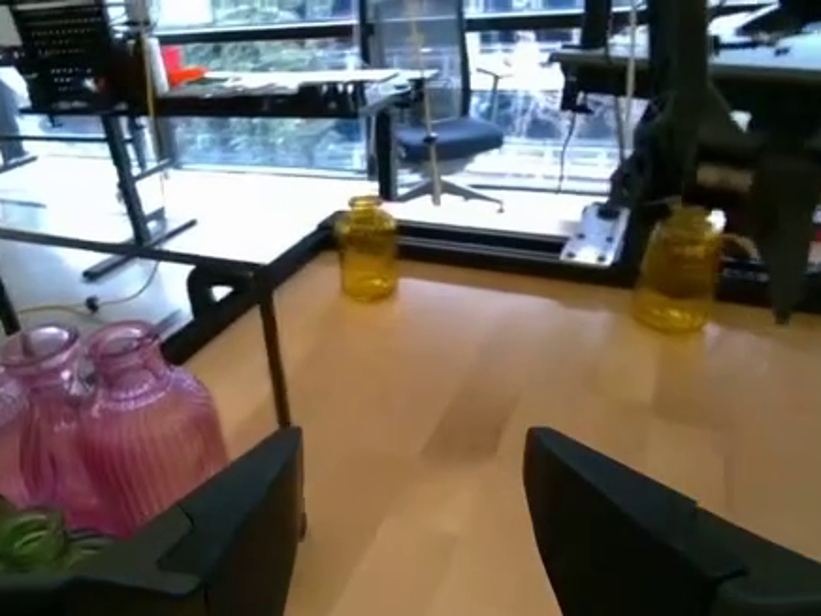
Is the yellow vase @ 364,226 under 1 in across? Answer yes or no.
no
To end up at the yellow vase @ 364,226, should the red vase @ 155,453 be nudged left or right?
right
Does the yellow vase @ 364,226 lie farther from the camera than the red vase @ 155,453, or closer to it?
farther
To reach the yellow vase @ 364,226 in this image, which way should the red vase @ 155,453 go vertically?
up
